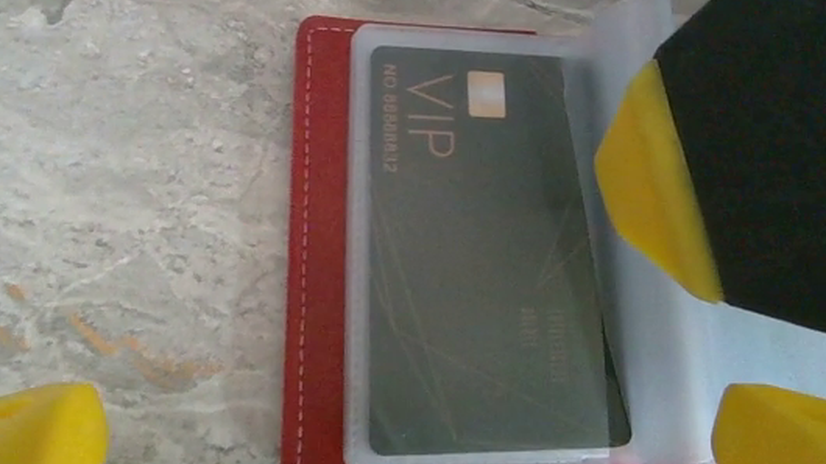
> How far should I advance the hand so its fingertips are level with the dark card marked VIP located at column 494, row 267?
About 4.0 centimetres along the axis.
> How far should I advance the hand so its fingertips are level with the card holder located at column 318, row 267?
About 4.1 centimetres along the axis.
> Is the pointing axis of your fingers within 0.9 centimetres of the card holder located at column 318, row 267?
No.
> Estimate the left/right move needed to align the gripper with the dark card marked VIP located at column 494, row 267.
Maybe 1.8 centimetres right.
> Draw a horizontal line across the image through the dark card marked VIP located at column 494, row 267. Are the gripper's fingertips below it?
Yes.
